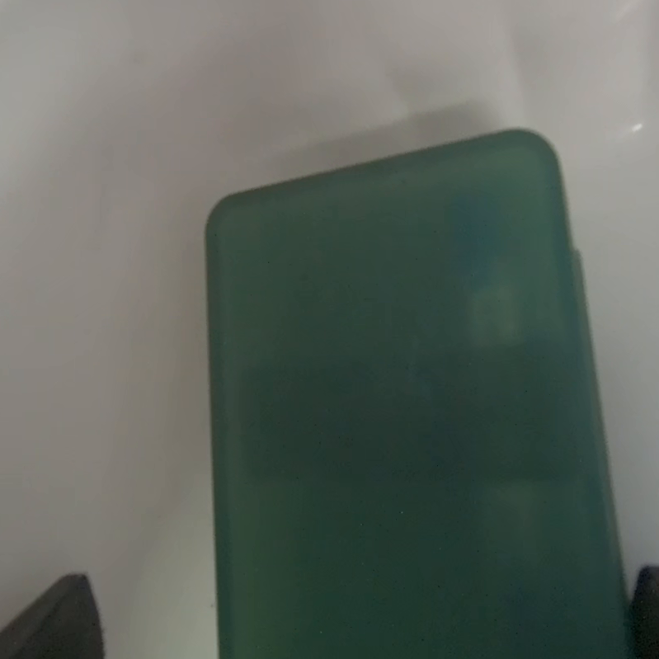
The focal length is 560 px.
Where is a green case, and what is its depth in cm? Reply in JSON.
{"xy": [423, 628], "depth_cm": 8.4}
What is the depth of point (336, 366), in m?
0.094
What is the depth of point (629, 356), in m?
0.100
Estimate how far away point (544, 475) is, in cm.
8.0
